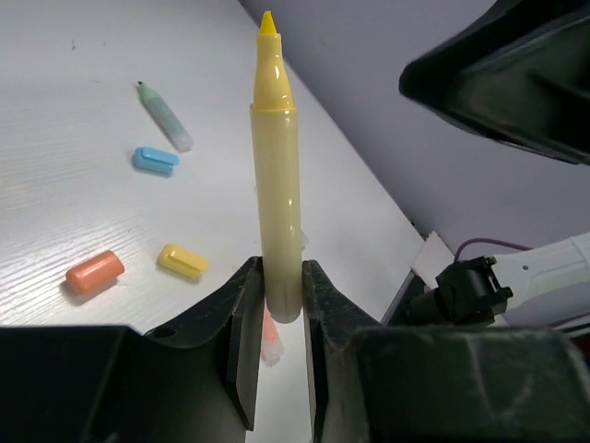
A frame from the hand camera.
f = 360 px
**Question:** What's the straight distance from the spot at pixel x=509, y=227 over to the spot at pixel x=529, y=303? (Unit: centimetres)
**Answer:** 17 centimetres.

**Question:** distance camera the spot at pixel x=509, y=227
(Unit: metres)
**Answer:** 0.72 metres.

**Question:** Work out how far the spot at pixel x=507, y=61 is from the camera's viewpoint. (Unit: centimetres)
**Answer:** 13 centimetres.

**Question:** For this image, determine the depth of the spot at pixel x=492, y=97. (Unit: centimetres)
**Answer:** 14 centimetres.

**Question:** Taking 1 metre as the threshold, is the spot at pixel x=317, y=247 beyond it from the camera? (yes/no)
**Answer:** No.

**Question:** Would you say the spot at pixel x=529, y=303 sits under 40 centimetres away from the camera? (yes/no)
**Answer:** No.

